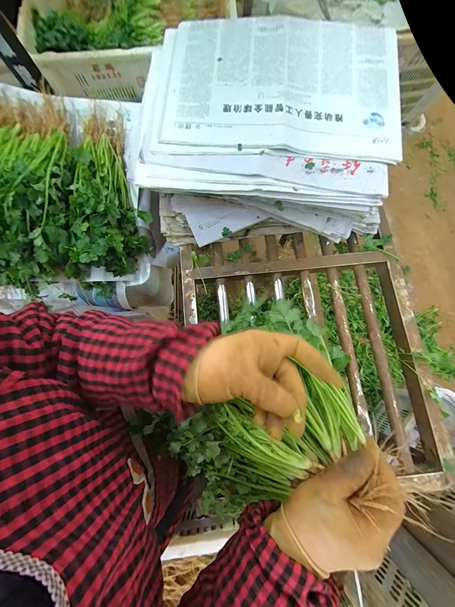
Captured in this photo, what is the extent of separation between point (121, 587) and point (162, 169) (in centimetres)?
47.9

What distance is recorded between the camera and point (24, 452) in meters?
0.16

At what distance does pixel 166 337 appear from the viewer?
8.56 inches

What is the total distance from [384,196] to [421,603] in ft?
2.89

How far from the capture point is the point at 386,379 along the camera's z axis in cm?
44.6

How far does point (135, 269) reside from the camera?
0.47 meters

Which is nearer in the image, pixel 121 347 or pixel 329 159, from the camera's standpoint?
pixel 121 347

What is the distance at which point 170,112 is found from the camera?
1.266ft

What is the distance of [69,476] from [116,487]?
0.06m

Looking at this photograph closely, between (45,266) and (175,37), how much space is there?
1.549 ft

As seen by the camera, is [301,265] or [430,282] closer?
[301,265]

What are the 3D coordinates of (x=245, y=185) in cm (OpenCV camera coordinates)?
(2.8, -18.8, 37.4)

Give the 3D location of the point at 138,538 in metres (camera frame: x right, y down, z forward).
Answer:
(-0.081, 0.212, 0.212)

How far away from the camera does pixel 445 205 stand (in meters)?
1.49

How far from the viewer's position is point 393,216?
1443 mm

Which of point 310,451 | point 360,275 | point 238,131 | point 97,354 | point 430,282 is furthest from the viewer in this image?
point 430,282

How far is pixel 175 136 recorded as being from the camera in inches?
14.80

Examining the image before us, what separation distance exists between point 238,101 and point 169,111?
115 mm

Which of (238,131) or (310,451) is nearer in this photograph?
(310,451)

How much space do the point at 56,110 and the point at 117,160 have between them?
0.450ft

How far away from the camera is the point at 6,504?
0.15m

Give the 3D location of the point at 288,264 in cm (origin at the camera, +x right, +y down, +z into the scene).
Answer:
(12.9, -8.3, 49.5)

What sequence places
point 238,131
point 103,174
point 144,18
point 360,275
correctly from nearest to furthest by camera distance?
1. point 238,131
2. point 103,174
3. point 360,275
4. point 144,18
